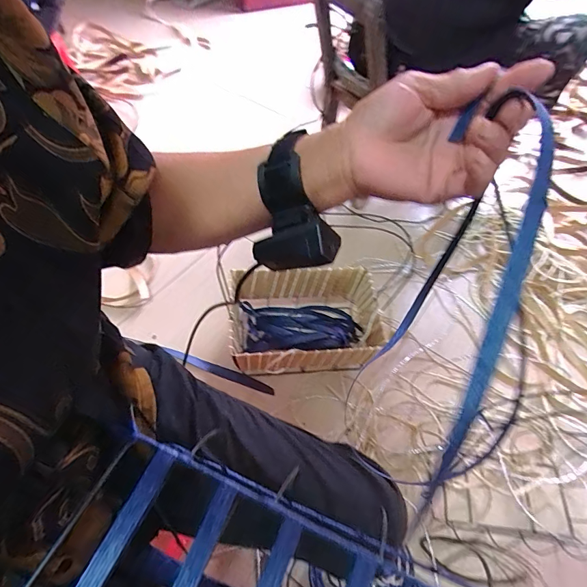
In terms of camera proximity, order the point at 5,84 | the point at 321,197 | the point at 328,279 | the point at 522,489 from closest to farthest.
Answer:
the point at 5,84, the point at 321,197, the point at 522,489, the point at 328,279

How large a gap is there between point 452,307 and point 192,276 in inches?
28.22

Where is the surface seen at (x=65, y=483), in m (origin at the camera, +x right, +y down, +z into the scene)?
(-0.164, 0.137, 0.270)

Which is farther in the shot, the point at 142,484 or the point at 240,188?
the point at 240,188

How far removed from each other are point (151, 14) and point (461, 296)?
2033 millimetres

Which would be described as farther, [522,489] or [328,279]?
[328,279]

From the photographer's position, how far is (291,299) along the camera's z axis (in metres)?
0.99

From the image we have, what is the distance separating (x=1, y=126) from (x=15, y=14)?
0.05 metres

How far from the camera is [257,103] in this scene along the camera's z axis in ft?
5.48

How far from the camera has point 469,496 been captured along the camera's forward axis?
0.75 metres

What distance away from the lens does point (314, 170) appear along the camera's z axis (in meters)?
0.30

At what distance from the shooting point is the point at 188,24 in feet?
6.15

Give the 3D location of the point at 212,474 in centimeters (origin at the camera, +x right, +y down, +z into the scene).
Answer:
(-5.2, 11.6, 23.8)

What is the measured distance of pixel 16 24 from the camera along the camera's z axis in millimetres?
179

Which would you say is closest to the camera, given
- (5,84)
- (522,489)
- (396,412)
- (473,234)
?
(5,84)

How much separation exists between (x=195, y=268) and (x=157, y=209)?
71.9 centimetres

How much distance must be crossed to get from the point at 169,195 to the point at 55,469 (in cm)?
23.3

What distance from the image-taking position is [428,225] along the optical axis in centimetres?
122.4

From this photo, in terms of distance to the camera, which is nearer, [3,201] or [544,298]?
[3,201]

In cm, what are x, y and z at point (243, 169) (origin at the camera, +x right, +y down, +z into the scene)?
(-4.0, -9.9, 31.7)

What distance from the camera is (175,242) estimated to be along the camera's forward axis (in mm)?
364

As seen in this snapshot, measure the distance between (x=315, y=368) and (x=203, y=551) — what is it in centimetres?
68.1

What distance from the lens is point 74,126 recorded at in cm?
20.6
